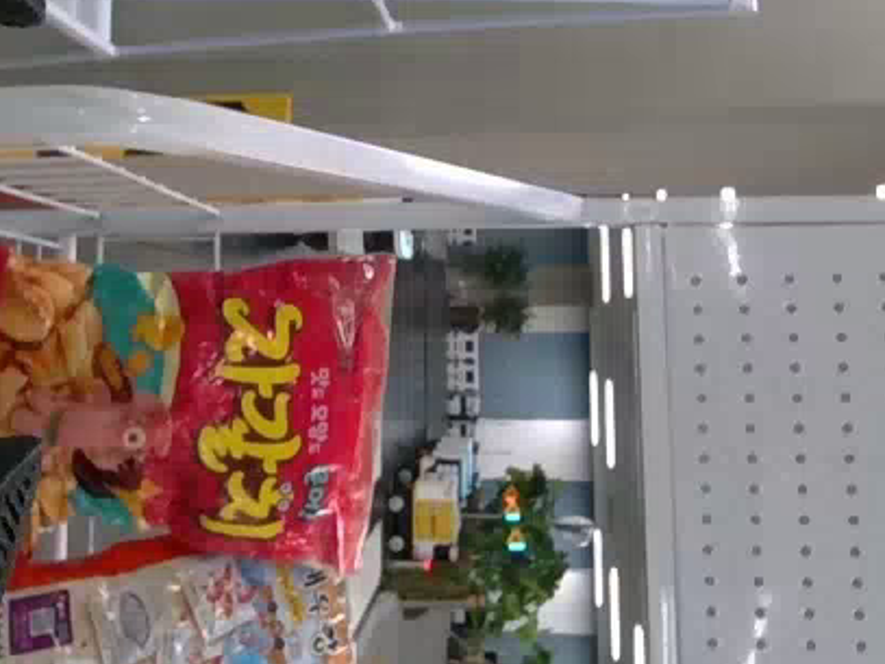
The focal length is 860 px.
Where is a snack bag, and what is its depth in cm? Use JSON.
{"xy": [203, 406], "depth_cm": 41.6}
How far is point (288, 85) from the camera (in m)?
1.598
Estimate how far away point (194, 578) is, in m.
0.450
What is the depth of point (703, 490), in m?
0.463
